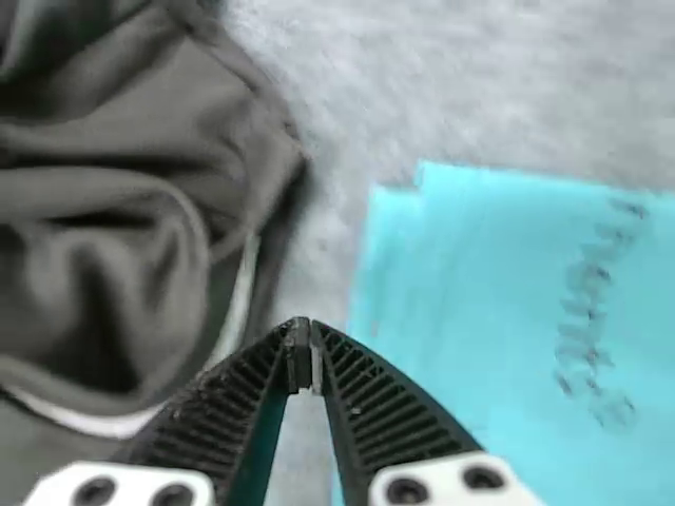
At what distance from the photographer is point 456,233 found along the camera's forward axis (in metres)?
0.159

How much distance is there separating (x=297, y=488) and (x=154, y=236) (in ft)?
0.350

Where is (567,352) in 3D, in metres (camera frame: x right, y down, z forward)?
(0.082, 0.036, 0.164)

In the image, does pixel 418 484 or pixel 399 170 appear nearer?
pixel 418 484

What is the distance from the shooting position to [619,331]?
0.535 ft

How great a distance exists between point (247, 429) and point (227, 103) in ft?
0.339

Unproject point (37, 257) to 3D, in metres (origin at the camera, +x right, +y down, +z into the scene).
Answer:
(-0.097, 0.003, 0.162)

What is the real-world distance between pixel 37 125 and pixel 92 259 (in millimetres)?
46

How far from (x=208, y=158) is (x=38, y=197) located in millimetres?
57

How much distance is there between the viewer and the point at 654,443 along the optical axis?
16.9cm

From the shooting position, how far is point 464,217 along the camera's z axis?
0.519ft

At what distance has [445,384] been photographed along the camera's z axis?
6.61 inches

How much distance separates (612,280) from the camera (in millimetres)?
160

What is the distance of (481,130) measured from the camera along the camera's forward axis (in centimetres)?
16.0

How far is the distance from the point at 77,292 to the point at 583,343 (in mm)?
172

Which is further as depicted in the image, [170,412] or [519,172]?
[519,172]

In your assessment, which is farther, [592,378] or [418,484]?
[592,378]

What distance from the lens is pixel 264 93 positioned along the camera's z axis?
0.151 m

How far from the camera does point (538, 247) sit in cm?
15.9

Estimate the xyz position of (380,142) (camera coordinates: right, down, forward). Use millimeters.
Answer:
(18, -35, 161)

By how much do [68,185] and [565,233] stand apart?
0.536 feet
